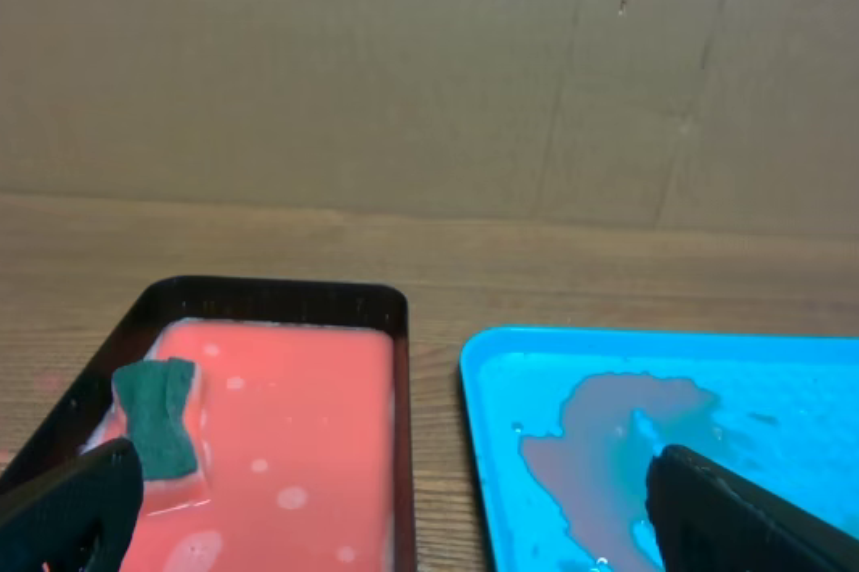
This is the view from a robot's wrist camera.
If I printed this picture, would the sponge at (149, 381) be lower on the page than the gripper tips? No.
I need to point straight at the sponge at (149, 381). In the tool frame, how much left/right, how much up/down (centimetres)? Left 14.8 centimetres and down 11.8 centimetres.
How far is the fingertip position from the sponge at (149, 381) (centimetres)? 26.4 centimetres.
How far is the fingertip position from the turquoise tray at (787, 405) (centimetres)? 37.8 centimetres.
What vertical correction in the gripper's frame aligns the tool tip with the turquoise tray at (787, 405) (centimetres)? Down 15.9 centimetres.
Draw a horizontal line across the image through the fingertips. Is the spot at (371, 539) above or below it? Below.
